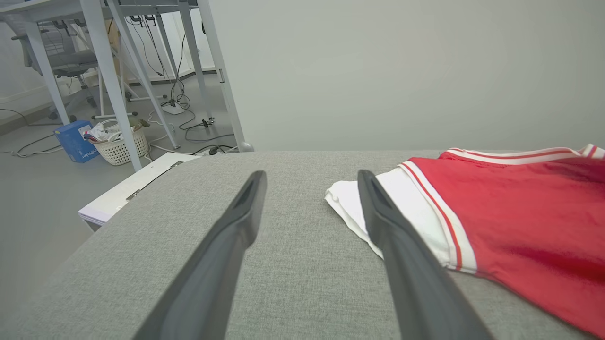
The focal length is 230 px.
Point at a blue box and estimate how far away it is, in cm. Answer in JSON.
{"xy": [76, 142], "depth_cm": 114.9}
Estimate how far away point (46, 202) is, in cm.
95.1
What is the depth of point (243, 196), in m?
0.088
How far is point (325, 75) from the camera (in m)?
0.521
